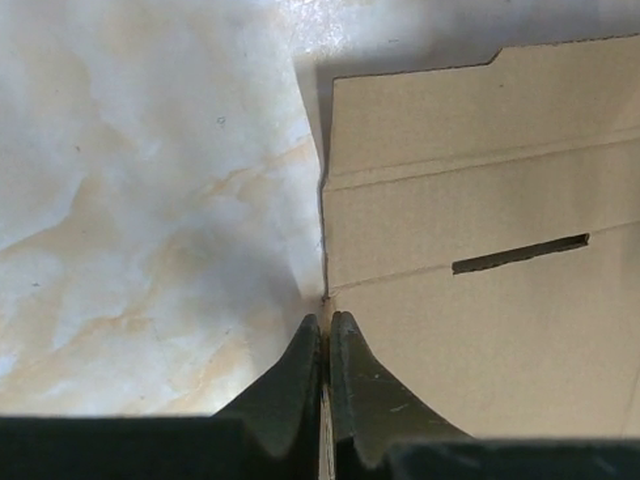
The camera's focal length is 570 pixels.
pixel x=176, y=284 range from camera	0.146 m
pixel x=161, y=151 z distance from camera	0.131 m
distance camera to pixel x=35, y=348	0.138 m
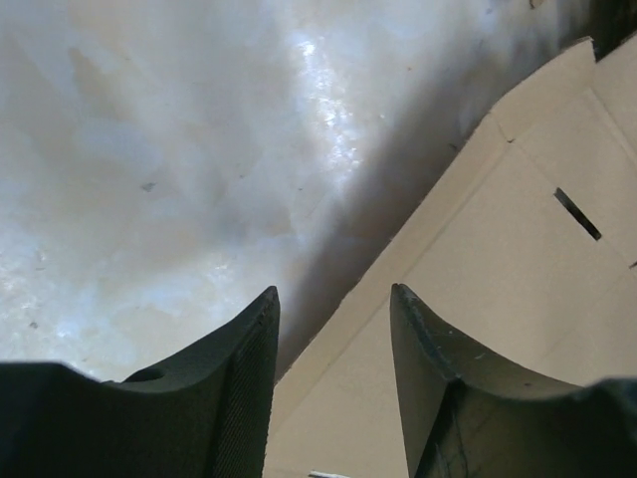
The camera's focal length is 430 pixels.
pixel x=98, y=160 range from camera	0.144 m
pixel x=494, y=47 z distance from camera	0.181 m
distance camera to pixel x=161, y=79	0.142 m
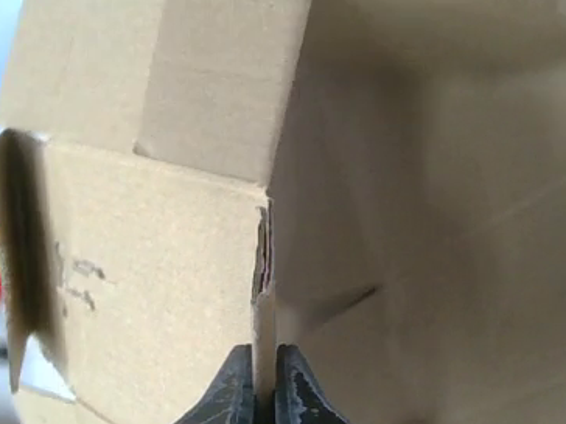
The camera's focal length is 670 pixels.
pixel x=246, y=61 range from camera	0.169 m
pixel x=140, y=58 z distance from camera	0.199 m
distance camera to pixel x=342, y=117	0.290 m
